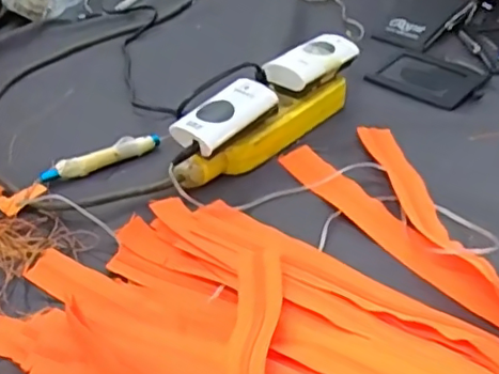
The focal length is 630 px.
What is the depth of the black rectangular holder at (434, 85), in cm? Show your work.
Edge pixels: (365, 78), (488, 75)
True size ≈ 13.4 cm
Size in the image = √((488 - 365)² + (78 - 75)²) = 123 px
Distance from the camera = focal length · true size / size in the image = 630 · 13.4 / 123 = 68.6 cm
